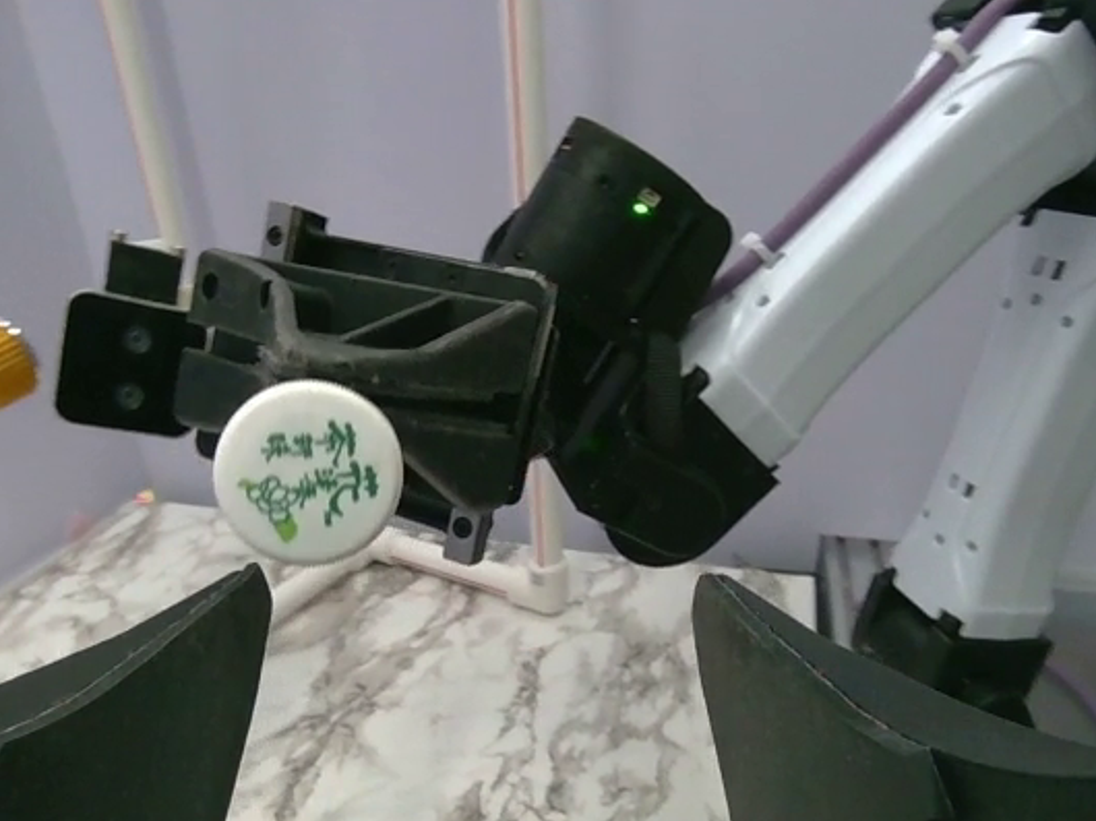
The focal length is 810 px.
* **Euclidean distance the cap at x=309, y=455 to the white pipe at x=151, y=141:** 70.4 centimeters
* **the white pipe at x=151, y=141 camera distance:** 69.6 centimeters
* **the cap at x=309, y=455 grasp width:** 2.9 centimeters
